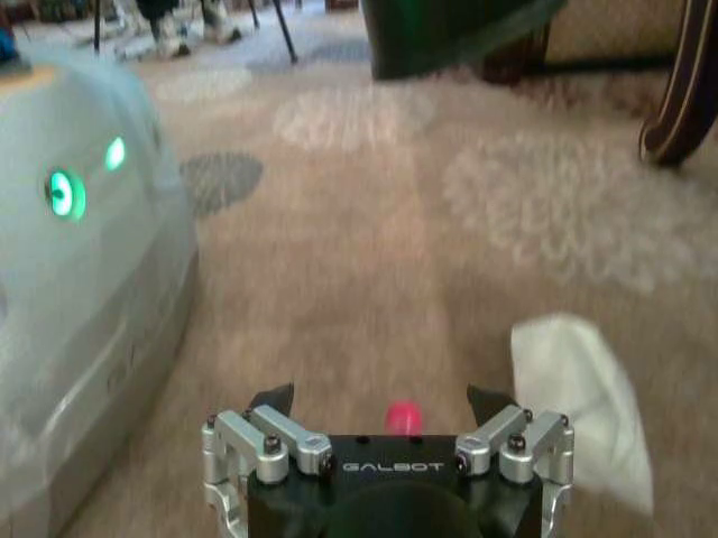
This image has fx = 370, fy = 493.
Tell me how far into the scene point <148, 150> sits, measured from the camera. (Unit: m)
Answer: 0.373 metres, roughly.
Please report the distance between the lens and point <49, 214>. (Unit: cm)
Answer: Around 26.4 centimetres.
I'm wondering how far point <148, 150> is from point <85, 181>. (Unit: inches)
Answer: Around 3.6 inches.
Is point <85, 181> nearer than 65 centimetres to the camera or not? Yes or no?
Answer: yes
